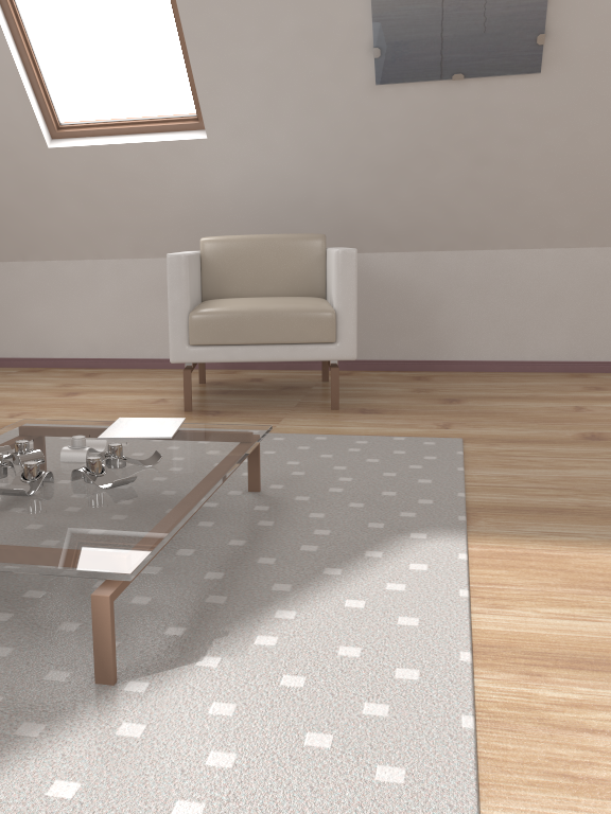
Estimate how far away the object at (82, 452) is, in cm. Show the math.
Edges: (61, 449), (104, 451)
Physical span ~ 10.3 cm
Span in the image = sqrt((104 - 61)**2 + (451 - 449)**2) = 43 px
Focal length ~ 940 px
Depth = focal length * physical span / span in the image = 940 * 10.3 / 43 = 225.2 cm
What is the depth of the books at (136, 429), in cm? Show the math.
Edges: (98, 437), (185, 418)
Physical span ~ 23.9 cm
Span in the image = sqrt((185 - 98)**2 + (437 - 418)**2) = 89 px
Depth = focal length * physical span / span in the image = 940 * 23.9 / 89 = 252.4 cm
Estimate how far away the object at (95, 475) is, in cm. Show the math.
Edges: (71, 478), (137, 474)
Physical span ~ 13.7 cm
Span in the image = sqrt((137 - 71)**2 + (478 - 474)**2) = 66 px
Depth = focal length * physical span / span in the image = 940 * 13.7 / 66 = 195.1 cm
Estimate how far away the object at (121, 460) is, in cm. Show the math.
Edges: (99, 456), (159, 452)
Physical span ~ 13.4 cm
Span in the image = sqrt((159 - 99)**2 + (456 - 452)**2) = 60 px
Depth = focal length * physical span / span in the image = 940 * 13.4 / 60 = 209.9 cm
